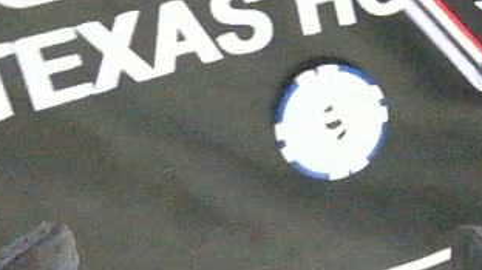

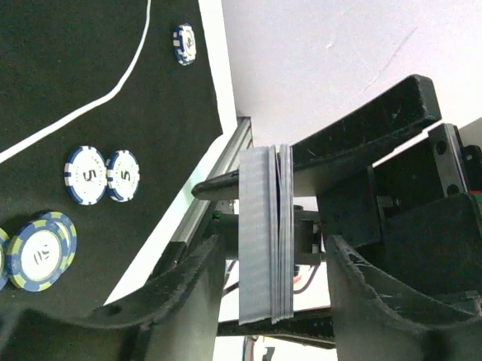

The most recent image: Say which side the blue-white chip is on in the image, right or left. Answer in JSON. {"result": "left"}
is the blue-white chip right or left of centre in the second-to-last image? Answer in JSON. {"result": "right"}
